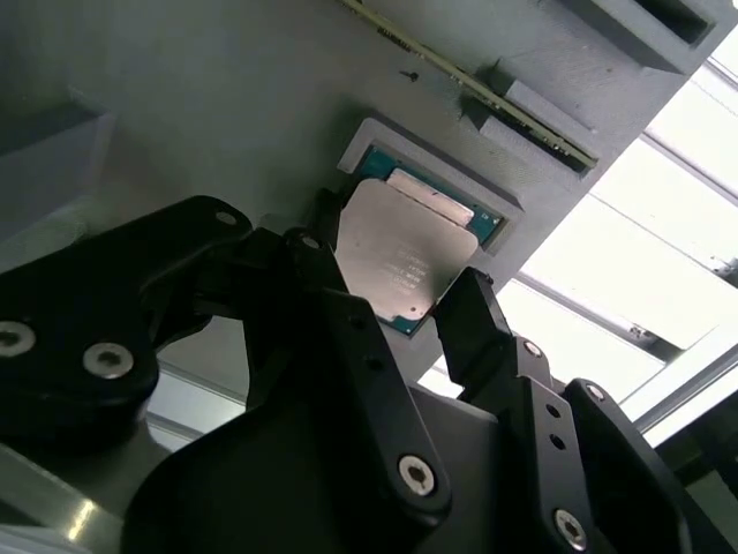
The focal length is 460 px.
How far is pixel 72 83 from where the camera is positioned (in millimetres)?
137

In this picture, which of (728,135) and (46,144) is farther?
(728,135)

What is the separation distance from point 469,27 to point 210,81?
7.6 cm

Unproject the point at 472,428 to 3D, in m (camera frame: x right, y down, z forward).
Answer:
(0.020, 0.030, 0.087)

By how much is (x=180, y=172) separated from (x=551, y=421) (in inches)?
5.15

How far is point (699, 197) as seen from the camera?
155mm

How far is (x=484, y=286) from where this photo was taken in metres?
0.143

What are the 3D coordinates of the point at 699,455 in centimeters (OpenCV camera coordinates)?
(104.5, 57.1, 142.0)

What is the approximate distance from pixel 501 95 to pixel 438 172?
0.029 meters

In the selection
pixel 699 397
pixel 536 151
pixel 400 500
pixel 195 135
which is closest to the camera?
pixel 400 500

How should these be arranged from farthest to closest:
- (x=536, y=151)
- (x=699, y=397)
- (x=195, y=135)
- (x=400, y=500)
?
1. (x=699, y=397)
2. (x=195, y=135)
3. (x=536, y=151)
4. (x=400, y=500)

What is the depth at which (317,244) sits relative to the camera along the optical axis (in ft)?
0.375

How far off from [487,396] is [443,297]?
0.049m

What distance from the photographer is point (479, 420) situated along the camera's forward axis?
0.297 feet

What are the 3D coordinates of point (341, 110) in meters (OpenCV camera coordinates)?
(-0.008, -0.049, 0.138)

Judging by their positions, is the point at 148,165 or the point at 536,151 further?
the point at 148,165

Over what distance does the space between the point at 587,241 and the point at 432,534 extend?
133 mm

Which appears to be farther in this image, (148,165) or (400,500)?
(148,165)

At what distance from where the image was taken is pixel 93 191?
0.507ft

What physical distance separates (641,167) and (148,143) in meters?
0.161

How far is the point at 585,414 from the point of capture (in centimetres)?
10.6

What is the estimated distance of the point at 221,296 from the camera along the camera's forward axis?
0.103m

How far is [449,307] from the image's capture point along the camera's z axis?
0.149 meters
